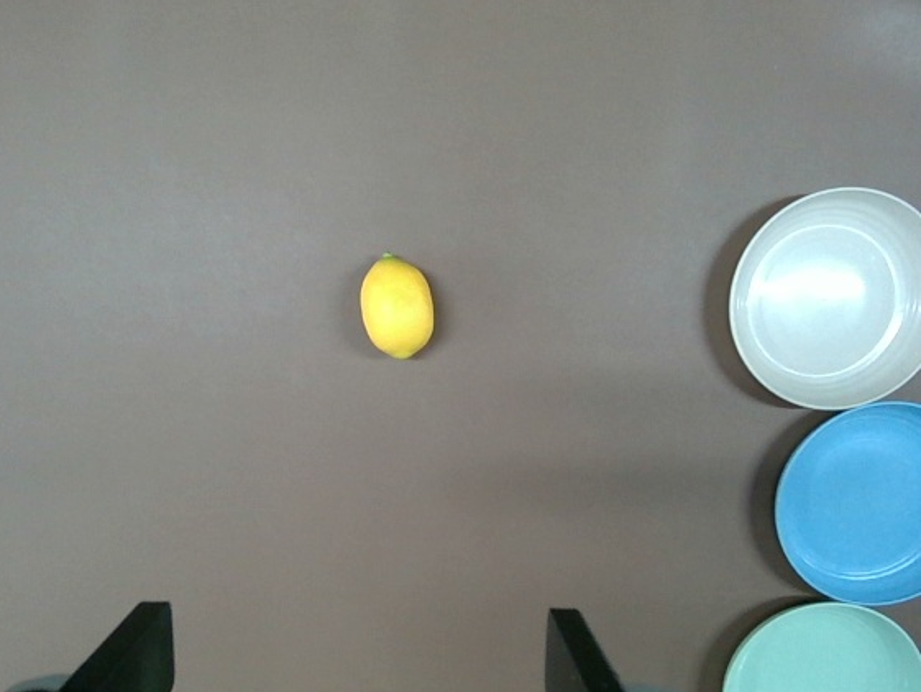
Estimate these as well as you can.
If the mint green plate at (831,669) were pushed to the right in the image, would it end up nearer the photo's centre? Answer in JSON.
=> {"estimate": "no"}
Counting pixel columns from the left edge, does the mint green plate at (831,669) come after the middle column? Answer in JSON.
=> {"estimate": "yes"}
